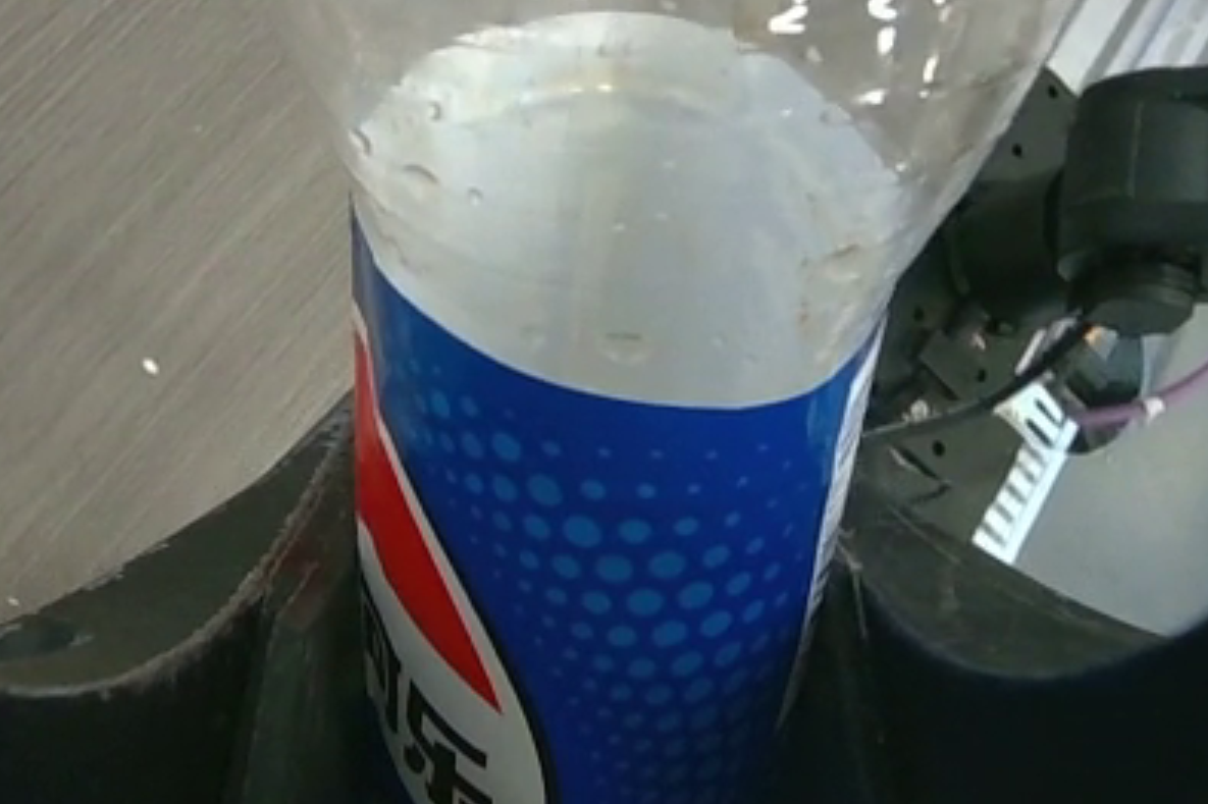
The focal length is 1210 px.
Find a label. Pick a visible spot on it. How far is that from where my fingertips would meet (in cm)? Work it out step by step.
Where the fingertips would meet: at (569, 407), depth: about 14.9 cm
Label: at (588, 567), depth: about 8.4 cm
Forward = object depth - fingertip depth = 8.4 - 14.9 = -6.5 cm
Right of the fingertips: about 0.3 cm
Down from the fingertips: about 0.3 cm
Straight-line distance = sqrt(forward^2 + right^2 + down^2) = sqrt((-6.5)^2 + 0.3^2 + 0.3^2) = 6.5 cm
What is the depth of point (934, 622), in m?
0.075
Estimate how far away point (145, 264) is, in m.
0.392
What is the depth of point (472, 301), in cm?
8.2
